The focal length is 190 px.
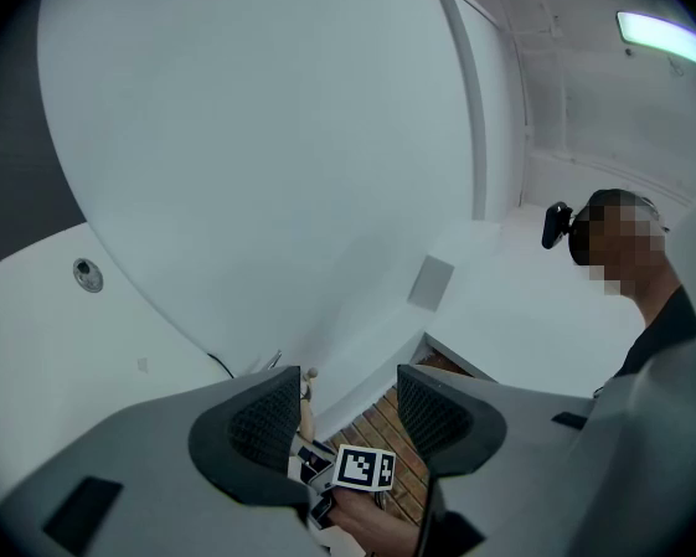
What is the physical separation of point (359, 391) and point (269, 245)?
1.912 feet

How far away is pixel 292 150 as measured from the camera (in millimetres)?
365

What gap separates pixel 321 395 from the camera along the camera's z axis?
603 millimetres

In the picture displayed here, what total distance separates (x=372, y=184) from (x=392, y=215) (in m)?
0.133

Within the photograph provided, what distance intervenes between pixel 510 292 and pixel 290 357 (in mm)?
997

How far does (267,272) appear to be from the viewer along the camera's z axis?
0.449m

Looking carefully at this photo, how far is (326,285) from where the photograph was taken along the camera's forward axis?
22.26 inches

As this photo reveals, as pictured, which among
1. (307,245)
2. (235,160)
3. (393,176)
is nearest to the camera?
(235,160)

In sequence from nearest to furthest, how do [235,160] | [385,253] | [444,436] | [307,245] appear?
[444,436]
[235,160]
[307,245]
[385,253]

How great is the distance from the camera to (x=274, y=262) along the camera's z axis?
1.474 ft

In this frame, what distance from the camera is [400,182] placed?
22.23 inches

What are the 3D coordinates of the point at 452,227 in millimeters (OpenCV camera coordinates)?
(513, -251, 831)

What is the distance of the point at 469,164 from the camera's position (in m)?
0.743

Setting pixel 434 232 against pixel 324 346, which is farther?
pixel 434 232

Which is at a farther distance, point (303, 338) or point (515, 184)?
point (515, 184)

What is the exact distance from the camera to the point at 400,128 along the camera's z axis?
0.480 metres

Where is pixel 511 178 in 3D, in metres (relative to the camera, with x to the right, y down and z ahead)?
(1.173, -0.721, 0.978)

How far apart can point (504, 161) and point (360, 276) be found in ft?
3.876

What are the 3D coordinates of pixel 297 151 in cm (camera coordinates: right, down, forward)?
(-11.7, -29.1, 37.2)

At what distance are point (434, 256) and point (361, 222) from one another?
0.397 meters

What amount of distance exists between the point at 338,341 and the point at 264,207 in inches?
20.48

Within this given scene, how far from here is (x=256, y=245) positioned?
408mm
